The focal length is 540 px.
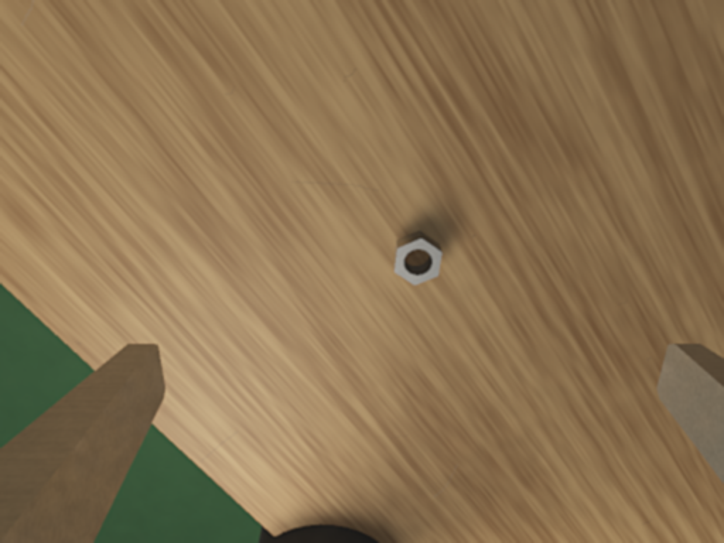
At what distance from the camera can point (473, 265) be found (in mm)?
245

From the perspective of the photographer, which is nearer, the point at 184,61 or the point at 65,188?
the point at 184,61

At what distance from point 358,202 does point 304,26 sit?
7.2cm

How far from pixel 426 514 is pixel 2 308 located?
0.997 metres

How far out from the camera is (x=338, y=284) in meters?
0.250

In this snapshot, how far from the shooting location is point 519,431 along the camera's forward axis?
0.937ft

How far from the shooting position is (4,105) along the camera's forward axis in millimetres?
218

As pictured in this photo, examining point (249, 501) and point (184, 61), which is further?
point (249, 501)

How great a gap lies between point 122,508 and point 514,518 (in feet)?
3.864

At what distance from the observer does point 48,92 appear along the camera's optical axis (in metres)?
0.216

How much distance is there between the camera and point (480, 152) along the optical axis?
8.80 inches

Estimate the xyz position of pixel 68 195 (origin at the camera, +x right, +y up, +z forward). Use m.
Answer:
(-0.127, 0.033, 0.234)

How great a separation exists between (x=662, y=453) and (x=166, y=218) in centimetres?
28.0

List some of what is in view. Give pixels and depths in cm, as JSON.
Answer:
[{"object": "nut", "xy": [422, 269], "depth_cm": 24.1}]

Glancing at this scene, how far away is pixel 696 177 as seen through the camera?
0.227 m

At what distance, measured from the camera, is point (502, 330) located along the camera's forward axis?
259 millimetres

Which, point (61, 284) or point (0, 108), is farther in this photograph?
point (61, 284)

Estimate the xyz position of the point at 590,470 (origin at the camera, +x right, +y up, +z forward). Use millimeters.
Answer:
(125, -109, 296)
